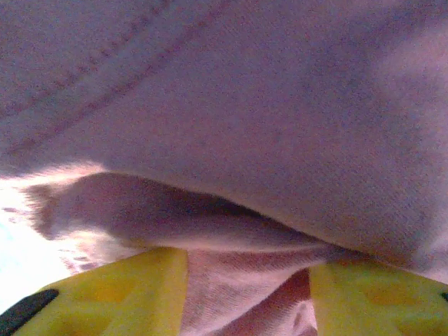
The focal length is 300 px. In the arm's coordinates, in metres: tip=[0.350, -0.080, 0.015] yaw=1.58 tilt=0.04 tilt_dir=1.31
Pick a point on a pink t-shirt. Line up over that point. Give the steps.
Pink t-shirt: pixel (244, 121)
Where the gripper would land: (247, 260)
Offset right in the picture ≈ -0.001 m
Offset up in the picture ≈ 0.048 m
Picture right, in the arm's axes = (cos(yaw), sin(yaw)) = (cos(1.58), sin(1.58)) = (-0.009, 1.000)
Picture up, in the arm's axes = (-sin(yaw), cos(yaw)) = (-1.000, -0.009)
Move = offset right * picture right + offset up * picture up = -0.001 * (-0.009, 1.000) + 0.048 * (-1.000, -0.009) = (-0.048, -0.001) m
Goal = tip + move = (0.350, -0.080) + (-0.048, -0.001) = (0.302, -0.081) m
Length of the move = sqrt((-0.048)^2 + (-0.001)^2) = 0.048 m
Lined up already (within 0.02 m)? 0.048 >= 0.02, so no
